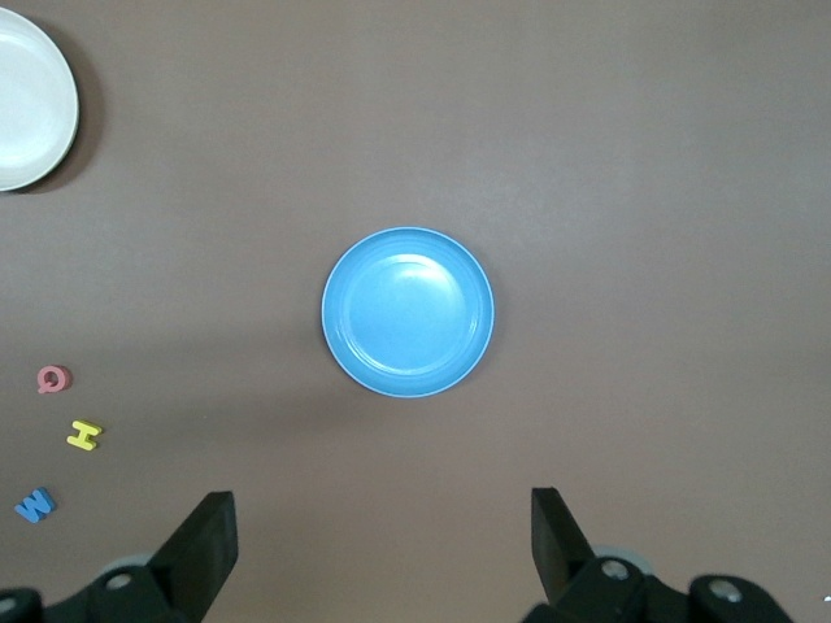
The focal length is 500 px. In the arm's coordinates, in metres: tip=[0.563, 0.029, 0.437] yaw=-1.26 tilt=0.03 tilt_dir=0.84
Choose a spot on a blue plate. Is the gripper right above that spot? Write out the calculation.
Blue plate: pixel (407, 313)
Where the gripper would land: (410, 329)
Offset right in the image ≈ -0.004 m
Offset up in the image ≈ 0.019 m
Image right, in the arm's axes = (cos(yaw), sin(yaw)) = (cos(-1.26), sin(-1.26)) = (0.306, -0.952)
Image up, in the arm's axes = (-sin(yaw), cos(yaw)) = (0.952, 0.306)
Move = offset right × image right + offset up × image up = -0.004 × (0.306, -0.952) + 0.019 × (0.952, 0.306) = (0.017, 0.010) m
Goal = tip + move = (0.563, 0.029) + (0.017, 0.010) = (0.580, 0.039) m
Length of the move = √(0.017² + 0.010²) = 0.01972 m
Lined up (within 0.02 m)? 0.01972 < 0.02, so yes
